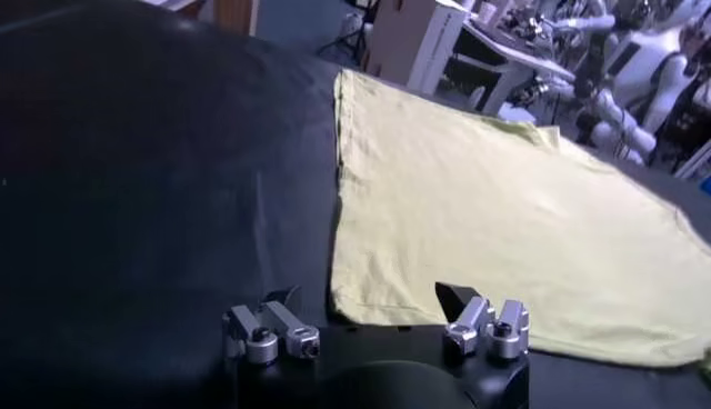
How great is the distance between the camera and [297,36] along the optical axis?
3253 mm

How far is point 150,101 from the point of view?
1.192 feet

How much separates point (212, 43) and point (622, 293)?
1.909 ft

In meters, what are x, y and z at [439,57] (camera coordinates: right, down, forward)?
(0.283, -0.504, 1.239)

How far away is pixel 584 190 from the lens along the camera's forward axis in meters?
0.493

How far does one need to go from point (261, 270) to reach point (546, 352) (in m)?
0.214

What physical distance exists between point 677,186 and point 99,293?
0.815m

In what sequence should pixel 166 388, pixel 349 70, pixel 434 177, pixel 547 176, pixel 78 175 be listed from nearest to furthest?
1. pixel 166 388
2. pixel 78 175
3. pixel 434 177
4. pixel 547 176
5. pixel 349 70

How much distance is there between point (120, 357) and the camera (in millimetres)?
183

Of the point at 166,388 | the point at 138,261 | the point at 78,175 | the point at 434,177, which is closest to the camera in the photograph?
the point at 166,388

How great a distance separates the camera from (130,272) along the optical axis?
8.60 inches

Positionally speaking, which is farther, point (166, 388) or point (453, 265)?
point (453, 265)

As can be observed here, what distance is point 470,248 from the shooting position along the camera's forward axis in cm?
32.9

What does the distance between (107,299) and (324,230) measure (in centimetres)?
15.0

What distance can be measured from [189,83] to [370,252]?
0.295 metres

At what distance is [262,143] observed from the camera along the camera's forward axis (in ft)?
1.188

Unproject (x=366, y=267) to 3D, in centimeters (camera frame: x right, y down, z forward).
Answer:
(0.7, 4.7, 27.7)

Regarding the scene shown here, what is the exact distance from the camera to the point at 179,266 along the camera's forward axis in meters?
0.231

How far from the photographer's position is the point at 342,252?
281mm

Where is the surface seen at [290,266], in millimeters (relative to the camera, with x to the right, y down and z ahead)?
(-46, 42, 257)

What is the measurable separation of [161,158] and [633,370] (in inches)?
16.16

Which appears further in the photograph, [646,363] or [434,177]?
[434,177]

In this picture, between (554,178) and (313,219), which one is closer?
(313,219)
